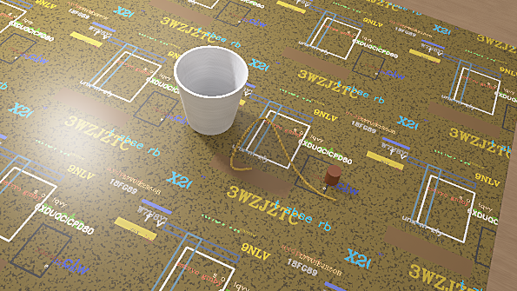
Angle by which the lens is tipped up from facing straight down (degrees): 38°
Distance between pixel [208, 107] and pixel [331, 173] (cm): 17.3 cm
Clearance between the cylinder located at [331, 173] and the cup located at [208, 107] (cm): 14.0 cm
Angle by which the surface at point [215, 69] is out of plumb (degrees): 9°
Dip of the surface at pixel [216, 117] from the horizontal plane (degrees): 81°
